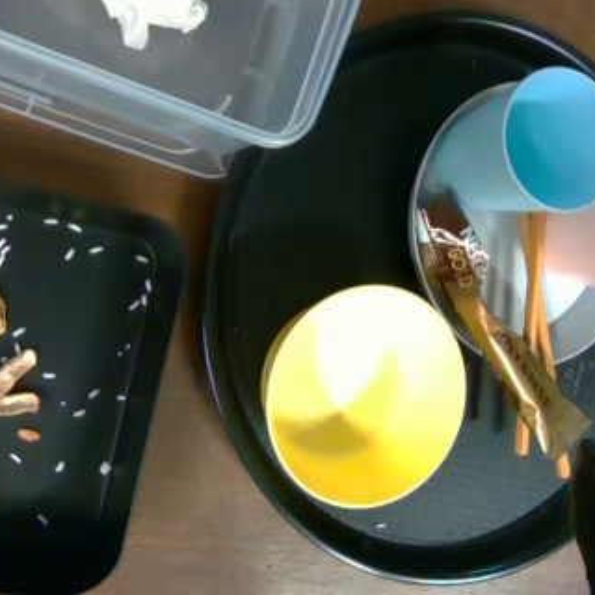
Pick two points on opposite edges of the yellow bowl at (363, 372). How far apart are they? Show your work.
True size ≈ 11.8 cm
Edge pixels: (271, 444), (458, 351)
Apparent size = √((458 - 271)² + (444 - 351)²) = 209 px
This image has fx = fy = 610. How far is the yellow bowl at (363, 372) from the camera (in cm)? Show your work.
Depth = focal length × true size / apparent size = 610 × 11.8 / 209 = 34.4 cm
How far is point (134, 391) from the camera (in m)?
0.327
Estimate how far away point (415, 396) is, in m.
0.355
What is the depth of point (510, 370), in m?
0.352
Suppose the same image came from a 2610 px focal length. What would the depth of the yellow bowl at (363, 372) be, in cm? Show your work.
Depth = focal length × true size / apparent size = 2610 × 11.8 / 209 = 147.4 cm
